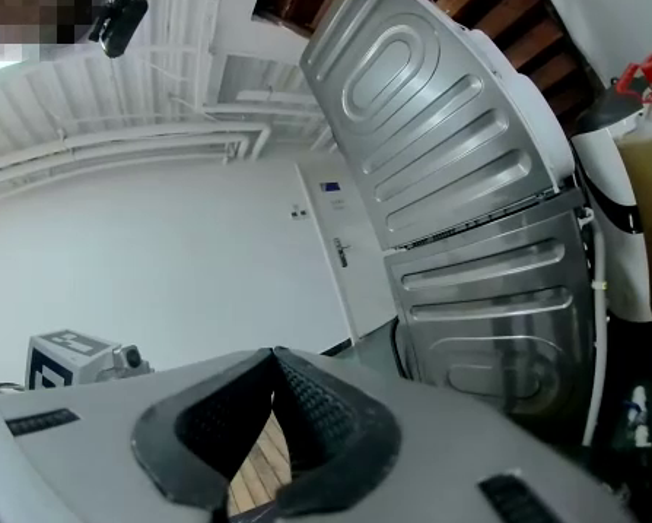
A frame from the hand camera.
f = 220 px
[INFO] depth at the surface at (x=139, y=240): 1.36 meters
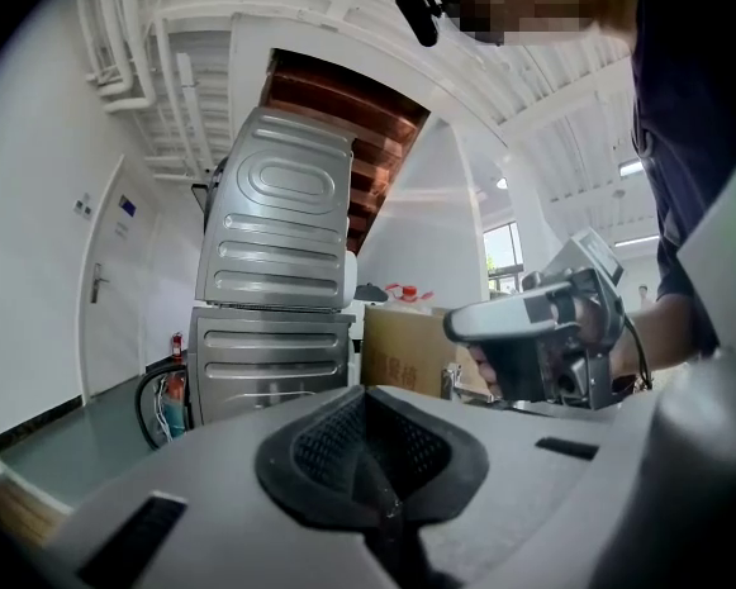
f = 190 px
[INFO] depth at the surface at (x=280, y=259): 0.57 meters
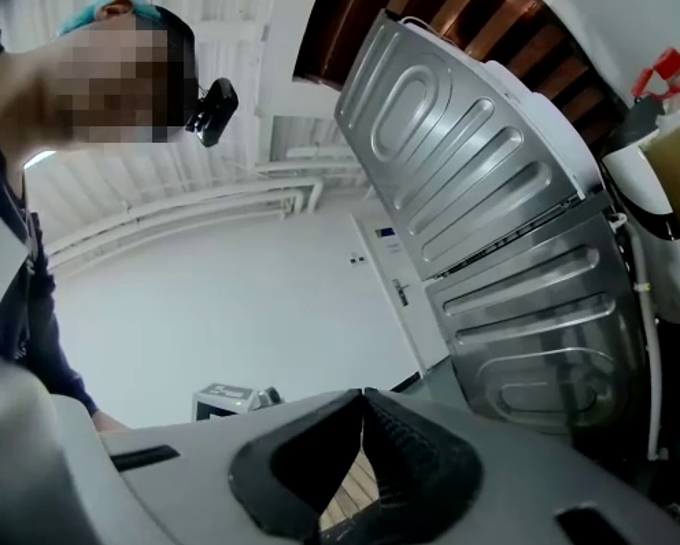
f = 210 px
[INFO] depth at the surface at (x=392, y=135): 0.56 meters
